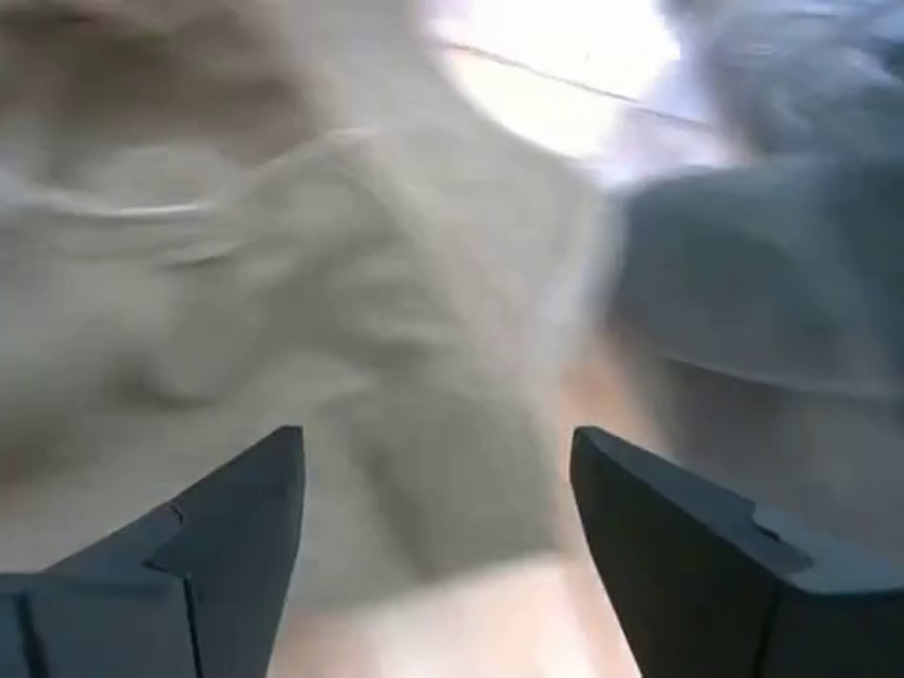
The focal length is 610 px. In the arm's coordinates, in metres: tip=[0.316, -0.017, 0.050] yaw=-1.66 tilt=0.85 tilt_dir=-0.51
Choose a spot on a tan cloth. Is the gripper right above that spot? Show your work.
Tan cloth: pixel (238, 245)
Where the gripper would land: (311, 499)
Error right in the picture ≈ -0.027 m
Error up in the picture ≈ 0.071 m
Picture right, in the arm's axes = (cos(yaw), sin(yaw)) = (cos(-1.66), sin(-1.66)) = (-0.089, -0.996)
Picture up, in the arm's axes = (-sin(yaw), cos(yaw)) = (0.996, -0.089)
Move = error right · picture right + error up · picture up = -0.027 · (-0.089, -0.996) + 0.071 · (0.996, -0.089) = (0.073, 0.021) m
New position = tip + move = (0.316, -0.017) + (0.073, 0.021) = (0.389, 0.004) m
Distance to move = √(0.073² + 0.021²) = 0.076 m
Lined up (within 0.02 m)? 0.076 ≥ 0.02, so no
